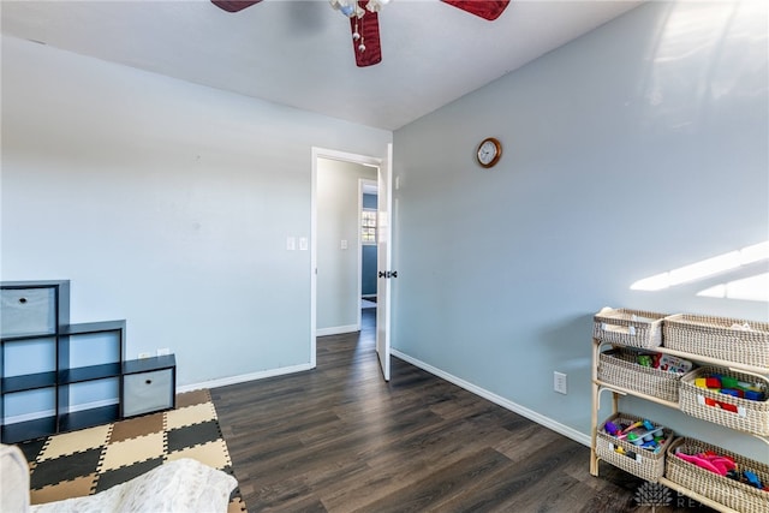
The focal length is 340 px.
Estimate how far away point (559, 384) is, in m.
2.258
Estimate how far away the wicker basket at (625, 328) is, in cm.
168.9
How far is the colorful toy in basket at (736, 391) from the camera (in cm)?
148.2
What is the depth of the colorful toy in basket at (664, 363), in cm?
167.2
